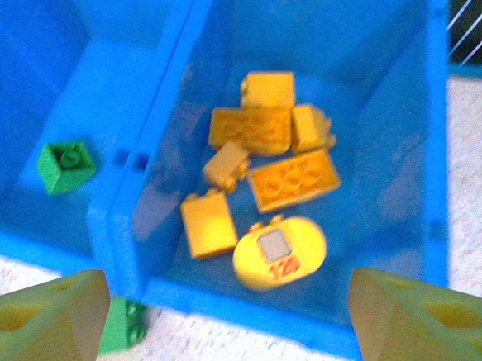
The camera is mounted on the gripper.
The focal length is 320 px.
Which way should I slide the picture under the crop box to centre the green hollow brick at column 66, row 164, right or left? right
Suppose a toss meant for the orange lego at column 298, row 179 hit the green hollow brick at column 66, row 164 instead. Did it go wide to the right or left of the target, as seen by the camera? left
